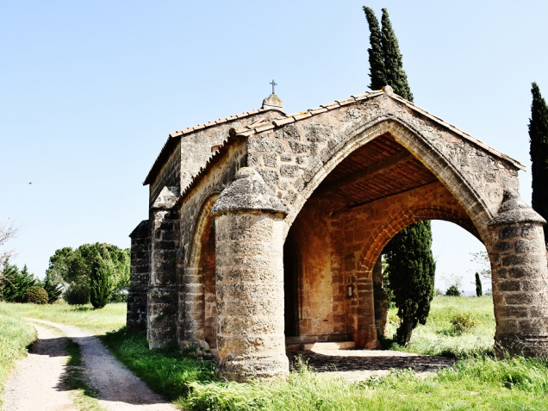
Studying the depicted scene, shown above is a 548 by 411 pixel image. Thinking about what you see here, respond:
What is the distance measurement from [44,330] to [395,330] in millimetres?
13231

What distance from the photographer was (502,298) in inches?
305

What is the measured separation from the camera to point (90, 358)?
11.0m

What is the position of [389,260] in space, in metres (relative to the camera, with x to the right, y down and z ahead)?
(3.07, 1.46, 12.59)

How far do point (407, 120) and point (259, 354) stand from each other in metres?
4.48

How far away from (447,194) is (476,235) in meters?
0.96

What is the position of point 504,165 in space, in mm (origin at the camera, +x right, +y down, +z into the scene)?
(4033, -709, 8364)

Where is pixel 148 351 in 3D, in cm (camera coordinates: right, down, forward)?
(-270, 316, 1014)

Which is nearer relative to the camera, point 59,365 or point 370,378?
point 370,378

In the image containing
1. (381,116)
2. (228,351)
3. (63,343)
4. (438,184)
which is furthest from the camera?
(63,343)

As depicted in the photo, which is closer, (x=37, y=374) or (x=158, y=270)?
(x=37, y=374)

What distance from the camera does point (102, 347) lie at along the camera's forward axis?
13.1 metres

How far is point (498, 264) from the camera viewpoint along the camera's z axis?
311 inches

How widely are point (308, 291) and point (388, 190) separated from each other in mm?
2986

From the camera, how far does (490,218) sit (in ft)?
26.1

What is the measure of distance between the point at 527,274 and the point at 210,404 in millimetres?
5318

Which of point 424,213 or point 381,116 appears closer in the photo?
point 381,116

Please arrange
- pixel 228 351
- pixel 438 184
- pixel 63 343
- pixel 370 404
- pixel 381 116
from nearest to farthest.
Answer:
pixel 370 404, pixel 228 351, pixel 381 116, pixel 438 184, pixel 63 343

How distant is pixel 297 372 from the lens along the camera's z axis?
6696 mm

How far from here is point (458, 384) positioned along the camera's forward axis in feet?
20.1

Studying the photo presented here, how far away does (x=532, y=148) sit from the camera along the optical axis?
1444 centimetres

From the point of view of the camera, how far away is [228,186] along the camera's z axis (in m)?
6.48

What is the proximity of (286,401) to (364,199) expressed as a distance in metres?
6.85
